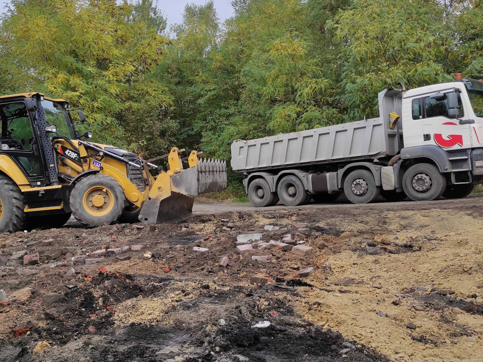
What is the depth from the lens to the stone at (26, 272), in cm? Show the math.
Edge pixels: (16, 271), (39, 271)
Physical size parallel to the image plane ≈ 26.0 cm
Apparent size = 39 - 16 = 23 px
Focal length ≈ 460 px
Distance = focal length × physical size / apparent size = 460 × 26.0 / 23 = 520.0 cm
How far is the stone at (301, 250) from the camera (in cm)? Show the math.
Edge pixels: (290, 251), (312, 248)
Physical size parallel to the image plane ≈ 26.1 cm
Apparent size = √((312 - 290)² + (251 - 248)²) = 22 px
Distance = focal length × physical size / apparent size = 460 × 26.1 / 22 = 545.7 cm
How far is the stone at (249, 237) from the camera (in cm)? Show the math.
Edge pixels: (236, 238), (261, 236)
Physical size parallel to the image plane ≈ 35.0 cm
Apparent size = √((261 - 236)² + (238 - 236)²) = 25 px
Distance = focal length × physical size / apparent size = 460 × 35.0 / 25 = 644.0 cm
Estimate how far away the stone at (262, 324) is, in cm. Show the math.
Edge pixels: (251, 325), (270, 323)
Physical size parallel to the image plane ≈ 13.3 cm
Apparent size = √((270 - 251)² + (325 - 323)²) = 19 px
Distance = focal length × physical size / apparent size = 460 × 13.3 / 19 = 322.0 cm
